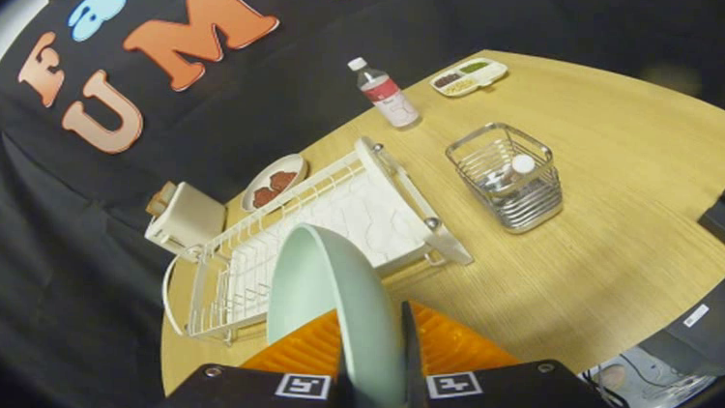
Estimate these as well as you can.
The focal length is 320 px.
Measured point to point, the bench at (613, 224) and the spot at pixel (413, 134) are 38.5 cm apart.
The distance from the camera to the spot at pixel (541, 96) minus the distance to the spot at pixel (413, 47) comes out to -30.3 cm.
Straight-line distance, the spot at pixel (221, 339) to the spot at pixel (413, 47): 84.3 cm.
